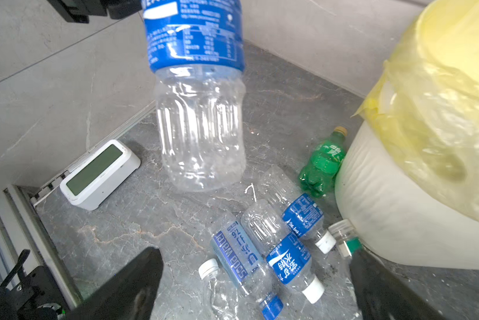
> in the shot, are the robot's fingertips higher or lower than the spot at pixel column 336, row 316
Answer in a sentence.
The robot's fingertips are higher in the shot.
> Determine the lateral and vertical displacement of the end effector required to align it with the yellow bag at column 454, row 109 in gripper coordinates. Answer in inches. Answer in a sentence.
The alignment correction needed for the yellow bag at column 454, row 109 in the gripper's own frame is 5.4 in to the right and 1.9 in up.
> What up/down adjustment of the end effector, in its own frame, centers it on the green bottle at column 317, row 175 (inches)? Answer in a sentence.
In the gripper frame, the vertical correction needed to align with the green bottle at column 317, row 175 is 5.2 in down.
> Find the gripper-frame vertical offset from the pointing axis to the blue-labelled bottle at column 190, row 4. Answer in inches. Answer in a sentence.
The gripper's vertical error to the blue-labelled bottle at column 190, row 4, expressed in its own frame, is 4.1 in up.
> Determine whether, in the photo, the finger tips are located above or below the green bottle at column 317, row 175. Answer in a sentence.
In the photo, the finger tips are below the green bottle at column 317, row 175.
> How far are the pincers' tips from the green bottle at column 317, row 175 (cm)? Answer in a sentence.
The separation between the fingertips and the green bottle at column 317, row 175 measures 30.5 cm.
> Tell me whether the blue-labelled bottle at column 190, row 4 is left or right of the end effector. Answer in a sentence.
With the gripper as reference, the blue-labelled bottle at column 190, row 4 sits to the left.
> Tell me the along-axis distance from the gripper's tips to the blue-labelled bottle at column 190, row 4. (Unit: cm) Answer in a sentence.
Counting only the direction the gripper points, the blue-labelled bottle at column 190, row 4 is ahead of the jaw tips by 6.6 cm.
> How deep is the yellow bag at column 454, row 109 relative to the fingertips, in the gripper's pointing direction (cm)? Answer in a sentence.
The axial distance from the jaws to the yellow bag at column 454, row 109 is 6.7 cm.
